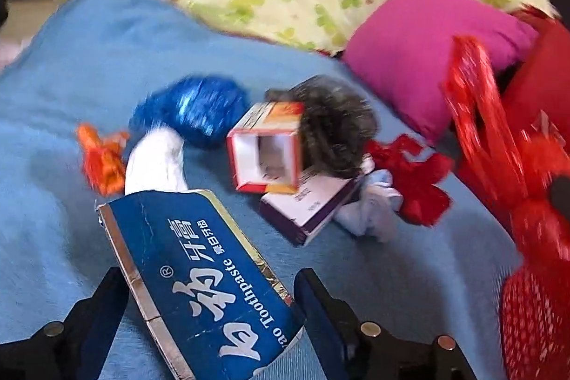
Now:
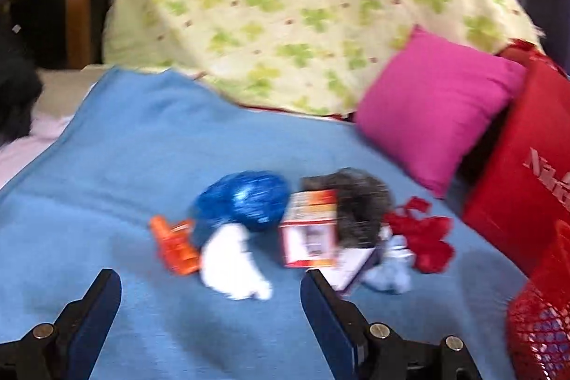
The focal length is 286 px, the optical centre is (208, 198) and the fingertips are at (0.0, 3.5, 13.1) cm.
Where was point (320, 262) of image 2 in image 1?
[279, 188]
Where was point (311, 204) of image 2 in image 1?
[272, 116]
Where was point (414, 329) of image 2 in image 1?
[398, 291]
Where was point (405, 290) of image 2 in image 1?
[387, 239]
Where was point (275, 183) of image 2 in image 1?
[228, 88]
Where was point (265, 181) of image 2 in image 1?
[215, 84]
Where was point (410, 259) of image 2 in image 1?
[396, 201]
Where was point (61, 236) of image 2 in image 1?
out of view
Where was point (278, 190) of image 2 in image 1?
[232, 96]
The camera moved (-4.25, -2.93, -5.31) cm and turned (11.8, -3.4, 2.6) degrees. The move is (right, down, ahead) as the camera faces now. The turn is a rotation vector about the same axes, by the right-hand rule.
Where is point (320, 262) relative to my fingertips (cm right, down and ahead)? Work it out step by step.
Match in image 1: (279, 188)
Lens distortion: too large to triangulate
Depth by eye ~ 24.9 cm
Right of the camera ~ 10.5 cm
Down from the camera ~ 6.0 cm
Offset = (right, down, depth) - fingertips = (10.5, 6.0, 24.9) - (0.0, 3.5, 13.1) = (10.5, 2.5, 11.8) cm
Is that point where the fingertips would close? no
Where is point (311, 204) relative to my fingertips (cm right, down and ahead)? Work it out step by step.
Match in image 1: (272, 116)
Lens distortion: too large to triangulate
Depth by eye ~ 27.4 cm
Right of the camera ~ 10.4 cm
Down from the camera ~ 0.7 cm
Offset = (right, down, depth) - fingertips = (10.4, 0.7, 27.4) - (0.0, 3.5, 13.1) = (10.4, -2.8, 14.3) cm
Is that point where the fingertips would close? no
